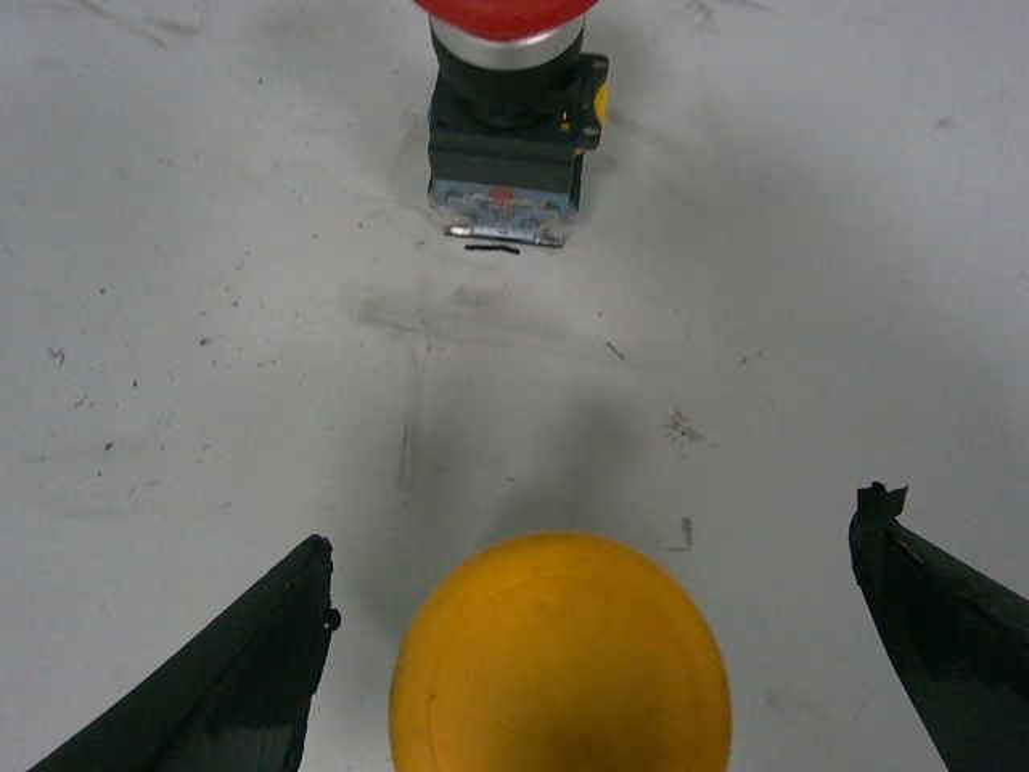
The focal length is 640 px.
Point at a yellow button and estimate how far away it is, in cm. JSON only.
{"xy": [558, 655], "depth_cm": 7.2}
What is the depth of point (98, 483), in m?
0.151
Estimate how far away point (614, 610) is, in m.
0.074
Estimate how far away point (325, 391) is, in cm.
15.8
